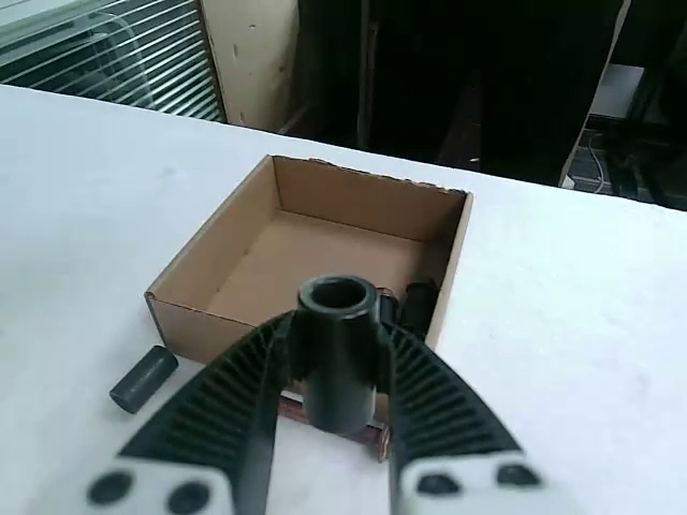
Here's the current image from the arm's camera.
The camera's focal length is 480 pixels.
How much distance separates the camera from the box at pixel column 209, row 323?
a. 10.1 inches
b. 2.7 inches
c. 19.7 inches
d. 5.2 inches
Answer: a.
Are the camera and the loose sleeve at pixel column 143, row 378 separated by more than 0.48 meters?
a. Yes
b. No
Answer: b.
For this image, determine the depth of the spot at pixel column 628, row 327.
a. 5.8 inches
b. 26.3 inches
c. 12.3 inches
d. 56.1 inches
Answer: c.
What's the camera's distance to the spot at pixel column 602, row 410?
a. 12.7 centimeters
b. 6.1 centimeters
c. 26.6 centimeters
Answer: c.
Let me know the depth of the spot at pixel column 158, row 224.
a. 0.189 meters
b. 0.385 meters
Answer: b.
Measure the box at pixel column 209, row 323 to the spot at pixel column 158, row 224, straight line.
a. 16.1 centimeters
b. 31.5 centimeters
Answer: a.
